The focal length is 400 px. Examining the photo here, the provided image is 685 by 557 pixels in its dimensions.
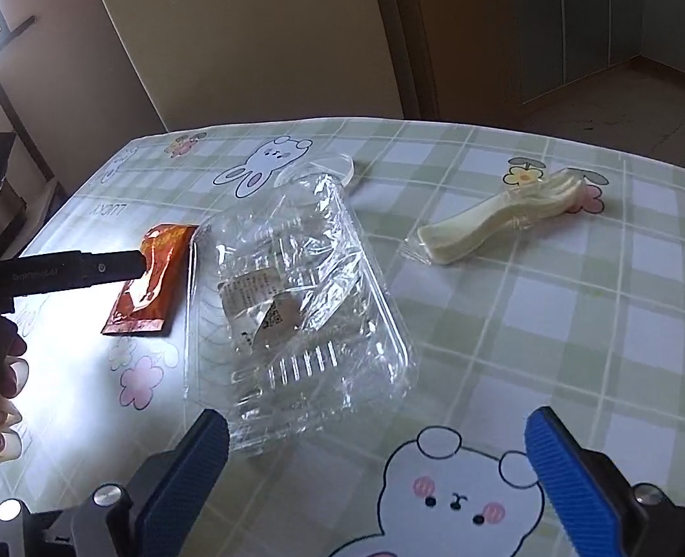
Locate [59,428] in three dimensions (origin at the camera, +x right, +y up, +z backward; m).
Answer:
(-0.219, -0.107, -0.229)

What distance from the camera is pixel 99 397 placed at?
23.7 centimetres

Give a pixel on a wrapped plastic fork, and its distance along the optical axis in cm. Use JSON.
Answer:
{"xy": [485, 219], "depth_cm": 22.0}

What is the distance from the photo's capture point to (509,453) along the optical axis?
0.478ft

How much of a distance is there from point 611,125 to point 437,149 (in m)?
1.22

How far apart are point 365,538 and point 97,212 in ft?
1.64

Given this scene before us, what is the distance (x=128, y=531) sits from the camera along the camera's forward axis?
6.1cm

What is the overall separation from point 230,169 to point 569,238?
32.0cm

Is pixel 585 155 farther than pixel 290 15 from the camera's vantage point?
No

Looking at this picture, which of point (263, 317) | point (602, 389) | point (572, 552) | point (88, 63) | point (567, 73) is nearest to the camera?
point (572, 552)

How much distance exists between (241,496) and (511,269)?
0.610ft

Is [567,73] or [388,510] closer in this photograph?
[388,510]

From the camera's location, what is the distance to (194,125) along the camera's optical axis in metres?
0.65

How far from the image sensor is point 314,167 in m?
0.33

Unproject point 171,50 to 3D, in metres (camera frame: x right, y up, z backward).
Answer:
(-0.294, 0.384, -0.545)

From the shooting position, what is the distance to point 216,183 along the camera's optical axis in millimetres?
378

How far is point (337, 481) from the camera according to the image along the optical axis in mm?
160

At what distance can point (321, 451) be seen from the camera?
0.565ft
